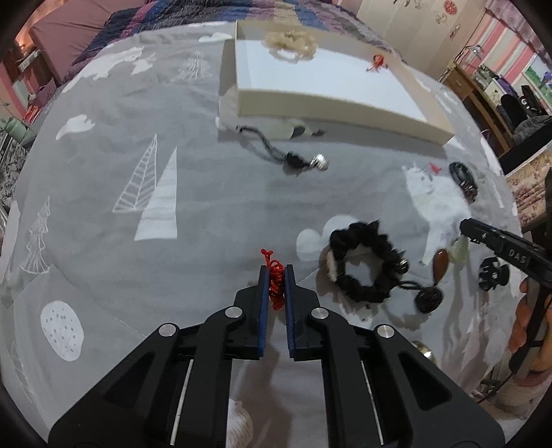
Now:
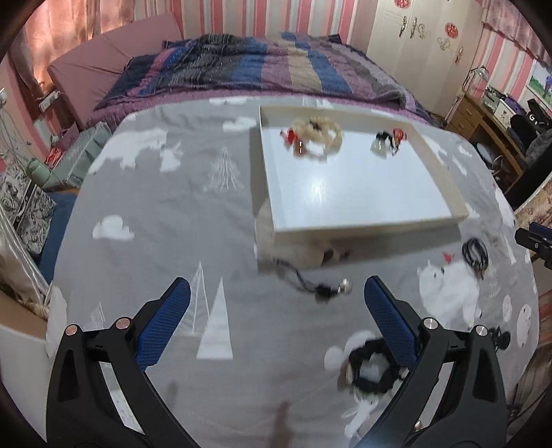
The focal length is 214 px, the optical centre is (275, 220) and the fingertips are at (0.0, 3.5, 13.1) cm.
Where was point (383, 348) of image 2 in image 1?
[373, 237]
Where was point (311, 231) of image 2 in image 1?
[278, 95]
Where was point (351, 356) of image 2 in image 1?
[332, 239]
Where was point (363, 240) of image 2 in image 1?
[339, 125]
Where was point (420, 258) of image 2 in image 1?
[405, 158]
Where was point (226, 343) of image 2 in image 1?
[171, 218]
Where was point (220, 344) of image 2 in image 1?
[164, 219]
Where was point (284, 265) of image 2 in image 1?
[248, 131]
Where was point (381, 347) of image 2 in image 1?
[371, 233]
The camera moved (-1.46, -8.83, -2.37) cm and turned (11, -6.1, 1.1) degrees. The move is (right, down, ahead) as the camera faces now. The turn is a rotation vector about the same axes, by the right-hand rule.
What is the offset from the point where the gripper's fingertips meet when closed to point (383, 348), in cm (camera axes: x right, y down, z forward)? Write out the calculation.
Match in image 1: (373, 237)
Lens distortion: too large to triangulate
Depth by eye ≈ 16.4 cm
Right of the camera ≈ 10.7 cm
Down from the camera ≈ 12.8 cm
Offset = (right, down, depth) − fingertips = (10.7, 12.8, 16.4) − (0.0, 3.5, 13.1) = (10.7, 9.3, 3.3) cm
Is that point where the fingertips would close? no
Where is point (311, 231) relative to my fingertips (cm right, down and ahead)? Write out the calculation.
Match in image 1: (278, 95)
Lens distortion: too large to triangulate
Depth by eye ≈ 21.0 cm
Right of the camera = (x − centre x) × depth ÷ focal length = (311 − 275) × 21.0 ÷ 214 = 3.5 cm
Down from the camera = (y − centre y) × depth ÷ focal length = (231 − 220) × 21.0 ÷ 214 = 1.1 cm
Offset = (right, down, depth) − fingertips = (3.5, 1.1, 21.0) − (0.0, 3.5, 13.1) = (3.5, -2.4, 7.9) cm
Is that point where the fingertips would close? no
